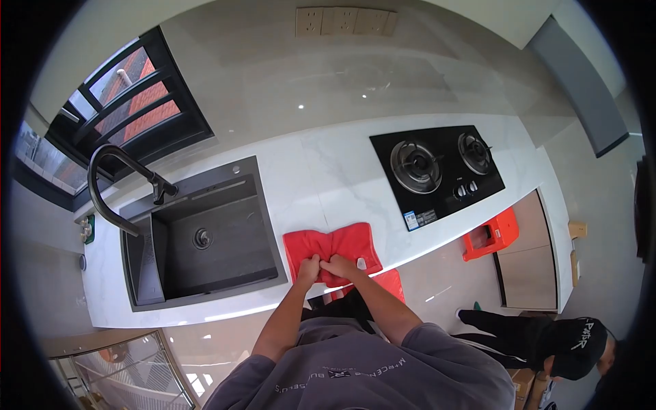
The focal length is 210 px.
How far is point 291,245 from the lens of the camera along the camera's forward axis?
2.108 ft

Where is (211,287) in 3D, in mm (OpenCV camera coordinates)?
(-562, 366, 815)

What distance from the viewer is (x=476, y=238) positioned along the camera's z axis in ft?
5.22

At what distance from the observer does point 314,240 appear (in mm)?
642

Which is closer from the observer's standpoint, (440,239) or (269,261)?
(440,239)

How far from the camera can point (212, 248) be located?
0.85m

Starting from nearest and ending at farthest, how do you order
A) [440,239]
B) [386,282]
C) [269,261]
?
[440,239] < [269,261] < [386,282]

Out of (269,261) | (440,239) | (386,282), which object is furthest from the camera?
(386,282)

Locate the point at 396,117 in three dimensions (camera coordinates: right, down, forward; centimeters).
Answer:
(31.2, -44.2, 91.0)

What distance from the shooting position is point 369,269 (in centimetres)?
64.5

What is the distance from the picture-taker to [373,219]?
72.6 cm

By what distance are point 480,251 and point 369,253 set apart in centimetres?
151.5

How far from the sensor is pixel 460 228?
30.02 inches

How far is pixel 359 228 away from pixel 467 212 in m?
0.49

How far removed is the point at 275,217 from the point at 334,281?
28.2cm

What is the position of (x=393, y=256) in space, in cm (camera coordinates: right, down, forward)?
(21.5, 16.6, 69.9)

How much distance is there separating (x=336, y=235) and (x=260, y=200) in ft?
0.96

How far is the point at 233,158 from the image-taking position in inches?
29.04

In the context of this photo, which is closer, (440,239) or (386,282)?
(440,239)

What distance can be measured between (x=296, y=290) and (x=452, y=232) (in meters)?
0.64

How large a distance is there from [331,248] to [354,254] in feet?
0.27

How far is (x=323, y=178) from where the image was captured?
73.9cm
